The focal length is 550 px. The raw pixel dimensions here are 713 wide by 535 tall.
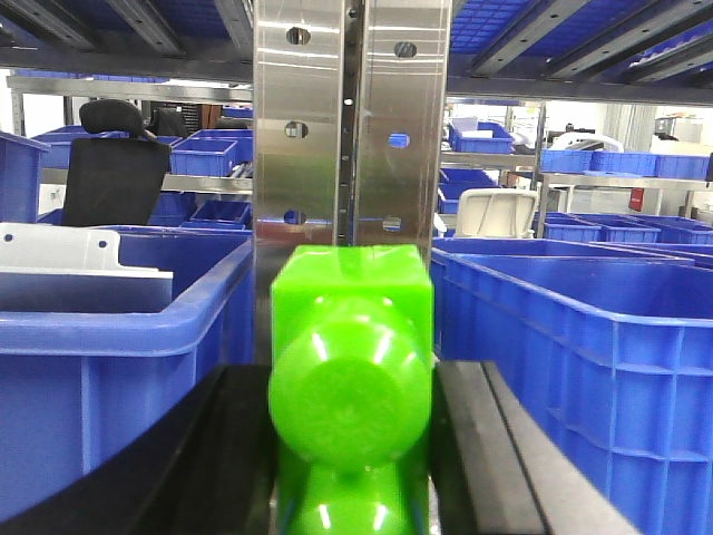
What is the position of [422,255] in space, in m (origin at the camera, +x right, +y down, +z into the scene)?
(0.050, 0.009, 0.353)

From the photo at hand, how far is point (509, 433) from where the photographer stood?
3.44 inches

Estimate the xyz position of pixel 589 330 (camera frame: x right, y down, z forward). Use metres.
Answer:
(0.146, 0.052, 0.331)

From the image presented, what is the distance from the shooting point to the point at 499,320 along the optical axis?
48.7 centimetres

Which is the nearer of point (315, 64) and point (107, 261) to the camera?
point (107, 261)

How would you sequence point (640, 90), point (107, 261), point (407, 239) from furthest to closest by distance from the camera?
point (640, 90)
point (407, 239)
point (107, 261)

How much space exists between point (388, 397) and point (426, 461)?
0.020 metres

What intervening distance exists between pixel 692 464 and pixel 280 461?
0.312m

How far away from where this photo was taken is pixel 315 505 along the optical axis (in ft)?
0.307

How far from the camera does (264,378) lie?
10.6 centimetres

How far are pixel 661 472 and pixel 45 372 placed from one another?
32.2 cm

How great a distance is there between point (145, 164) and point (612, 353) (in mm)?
1543

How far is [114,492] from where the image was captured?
71mm

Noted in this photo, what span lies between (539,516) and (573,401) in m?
0.314

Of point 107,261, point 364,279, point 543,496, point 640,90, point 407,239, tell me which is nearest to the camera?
point 543,496

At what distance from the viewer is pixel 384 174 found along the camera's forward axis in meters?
0.303

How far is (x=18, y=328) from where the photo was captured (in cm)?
20.4

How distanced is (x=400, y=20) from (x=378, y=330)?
9.63 inches

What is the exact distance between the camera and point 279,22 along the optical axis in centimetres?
27.2

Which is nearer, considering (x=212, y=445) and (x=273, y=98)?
(x=212, y=445)

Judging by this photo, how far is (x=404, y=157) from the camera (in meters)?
0.301

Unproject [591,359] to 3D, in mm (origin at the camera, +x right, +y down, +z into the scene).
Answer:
(145, 69, 326)

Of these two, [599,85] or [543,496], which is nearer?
[543,496]
